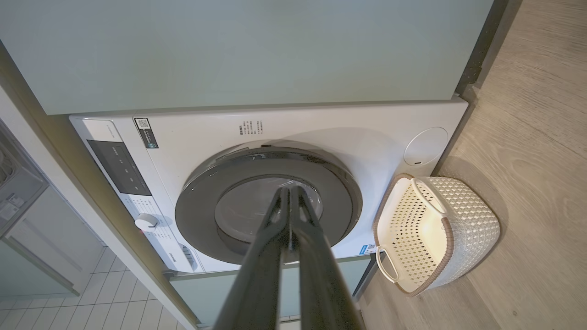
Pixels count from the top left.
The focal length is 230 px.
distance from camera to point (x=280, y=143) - 47.1 cm
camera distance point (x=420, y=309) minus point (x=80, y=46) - 42.2 cm
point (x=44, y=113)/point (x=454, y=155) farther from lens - point (x=454, y=155)
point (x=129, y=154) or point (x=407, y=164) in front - point (x=129, y=154)
